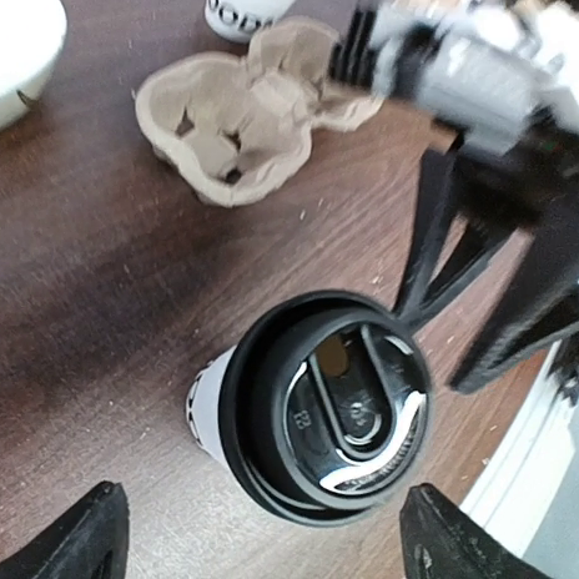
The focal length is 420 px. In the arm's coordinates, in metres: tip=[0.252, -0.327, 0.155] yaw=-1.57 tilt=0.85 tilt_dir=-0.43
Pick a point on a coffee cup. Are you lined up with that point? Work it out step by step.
Coffee cup: at (313, 409)
Spot straight below the gripper: (157, 462)
Error right in the picture ≈ 0.027 m
Error up in the picture ≈ 0.026 m
Picture right, in the arm's axes = (cos(yaw), sin(yaw)) = (cos(-1.57), sin(-1.57)) = (0.001, -1.000)
Picture up, in the arm's axes = (-sin(yaw), cos(yaw)) = (1.000, 0.001)
Move = error right · picture right + error up · picture up = 0.027 · (0.001, -1.000) + 0.026 · (1.000, 0.001) = (0.026, -0.027) m
Goal = tip + move = (0.252, -0.327) + (0.026, -0.027) = (0.278, -0.354) m
Distance to move = √(0.026² + (-0.027)²) = 0.037 m
Lined up (within 0.02 m)? 0.037 ≥ 0.02, so no
